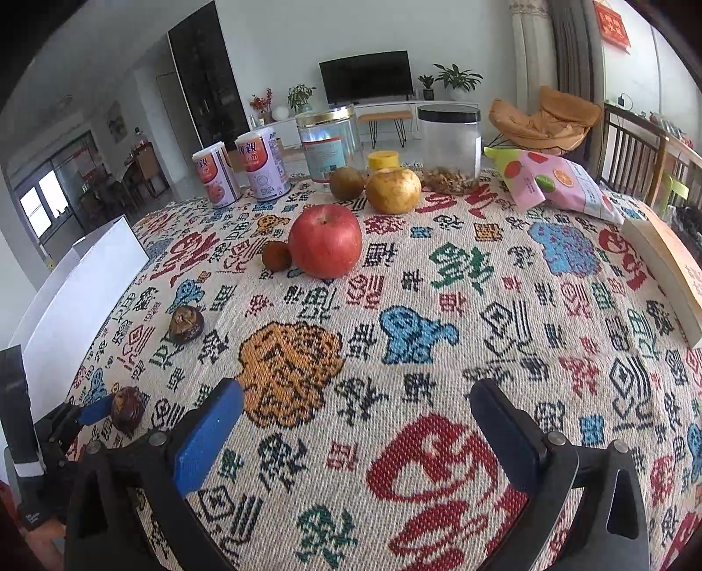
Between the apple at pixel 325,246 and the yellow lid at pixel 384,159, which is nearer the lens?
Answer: The apple.
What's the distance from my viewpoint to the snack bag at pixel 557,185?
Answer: Approx. 23.5 cm.
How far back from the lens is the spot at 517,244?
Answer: Approx. 23.4 cm.
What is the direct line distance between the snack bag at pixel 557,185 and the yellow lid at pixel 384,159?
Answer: Approx. 23.4 cm.
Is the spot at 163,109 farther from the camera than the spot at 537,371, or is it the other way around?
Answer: The spot at 163,109.
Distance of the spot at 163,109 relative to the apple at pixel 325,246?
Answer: Approx. 479.6 cm.
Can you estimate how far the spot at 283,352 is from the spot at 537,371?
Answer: Approx. 18.0 cm.
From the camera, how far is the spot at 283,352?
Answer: Approx. 19.7 cm.
